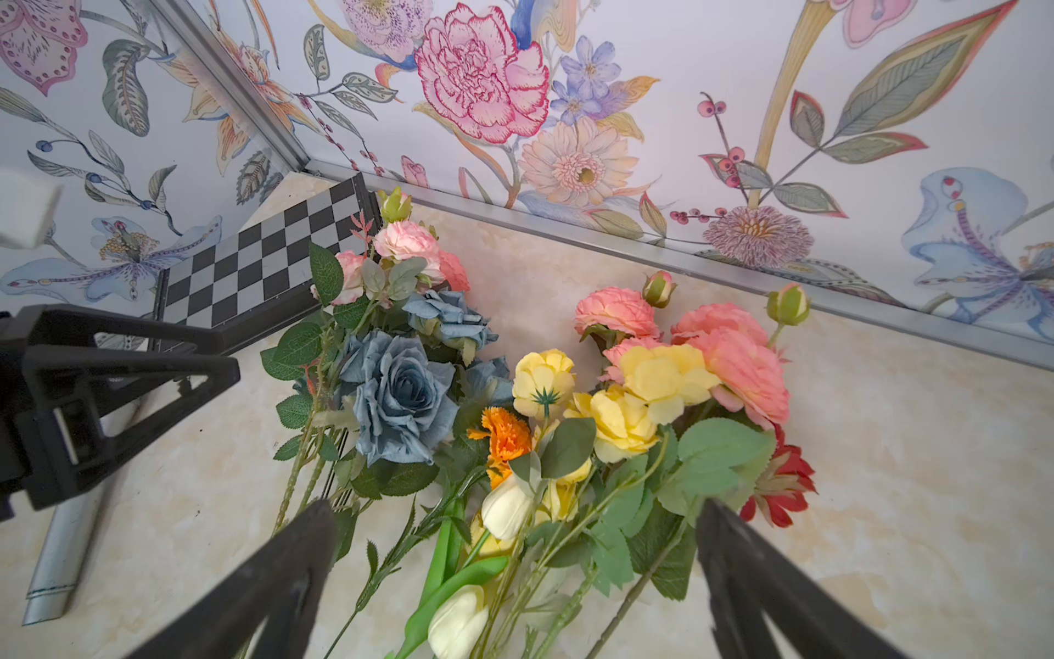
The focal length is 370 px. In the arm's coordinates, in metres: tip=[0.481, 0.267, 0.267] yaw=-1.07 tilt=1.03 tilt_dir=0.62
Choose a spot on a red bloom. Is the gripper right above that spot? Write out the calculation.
Red bloom: at (785, 481)
Going straight down, the gripper lands at: (569, 548)
Offset right in the picture ~ 0.149 m
Offset up in the picture ~ 0.037 m
Picture right, in the arm's axes = (cos(yaw), sin(yaw)) = (cos(-1.07), sin(-1.07)) = (0.480, -0.877)
Picture up, in the arm's axes = (-sin(yaw), cos(yaw)) = (0.877, 0.480)
Move = offset right * picture right + offset up * picture up = 0.149 * (0.480, -0.877) + 0.037 * (0.877, 0.480) = (0.104, -0.113) m
Goal = tip + move = (0.481, 0.267) + (0.104, -0.113) = (0.585, 0.154) m
Distance to move = sqrt(0.104**2 + (-0.113)**2) = 0.154 m
Lined up (within 0.02 m)? 0.154 >= 0.02, so no
